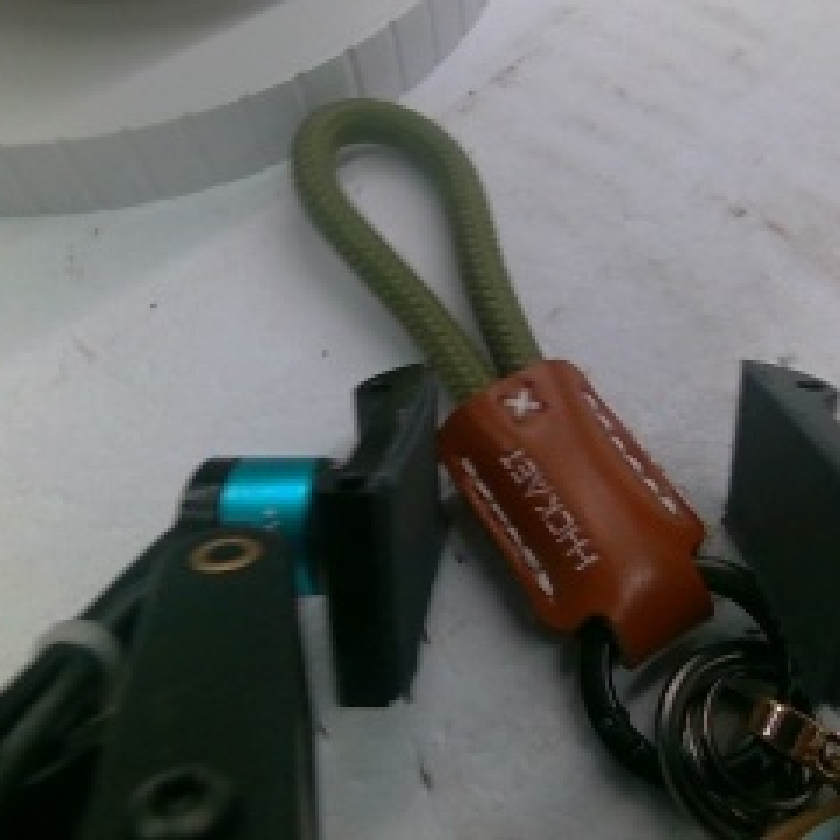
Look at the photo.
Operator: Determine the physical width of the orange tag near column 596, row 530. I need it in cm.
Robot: I'd say 2.2 centimetres.
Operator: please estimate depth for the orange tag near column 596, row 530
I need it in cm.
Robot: Its depth is about 9.3 centimetres.
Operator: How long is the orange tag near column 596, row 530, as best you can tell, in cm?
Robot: I'd guess 4.0 centimetres.
